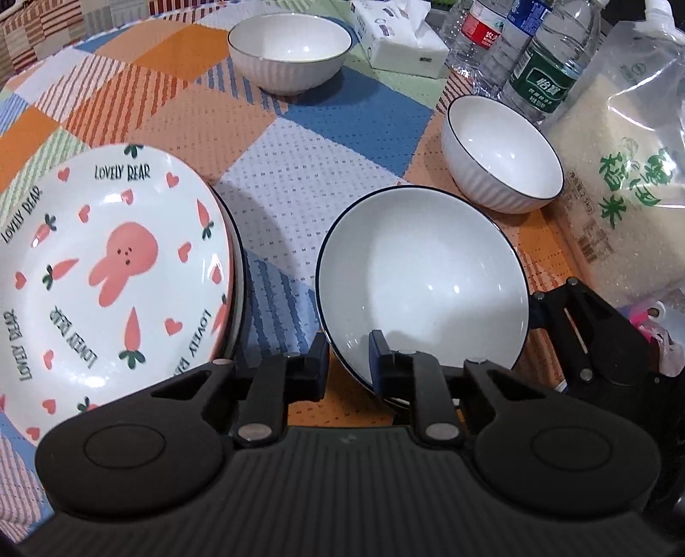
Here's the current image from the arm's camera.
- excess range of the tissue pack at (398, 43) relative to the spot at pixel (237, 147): 5 cm
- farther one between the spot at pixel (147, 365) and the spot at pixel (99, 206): the spot at pixel (99, 206)
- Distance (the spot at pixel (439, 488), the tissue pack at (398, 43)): 39 cm
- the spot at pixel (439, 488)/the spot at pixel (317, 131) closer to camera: the spot at pixel (439, 488)
